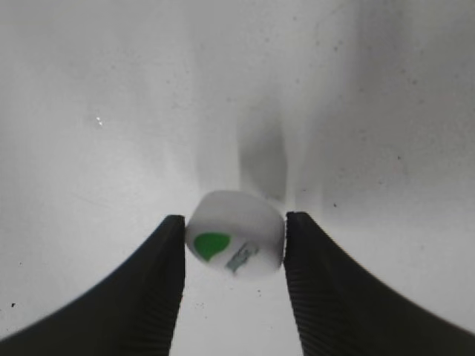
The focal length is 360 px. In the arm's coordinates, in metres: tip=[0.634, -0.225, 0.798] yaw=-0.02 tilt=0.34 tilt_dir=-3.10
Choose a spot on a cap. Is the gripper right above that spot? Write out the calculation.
Cap: pixel (236, 241)
Spot straight below the gripper: (235, 240)
Gap right in the image: about 0.005 m
Gap up in the image: about 0.010 m
Image right, in the arm's axes = (cos(yaw), sin(yaw)) = (cos(-0.02), sin(-0.02)) = (1.000, -0.020)
Image up, in the arm's axes = (-sin(yaw), cos(yaw)) = (0.020, 1.000)
Move = gap right * image right + gap up * image up = 0.005 * (1.000, -0.020) + 0.010 * (0.020, 1.000) = (0.005, 0.010) m
Goal = tip + move = (0.634, -0.225) + (0.005, 0.010) = (0.639, -0.215) m
Distance to move = sqrt(0.005^2 + 0.010^2) = 0.011 m
Lined up (within 0.02 m)? 0.011 < 0.02, so yes
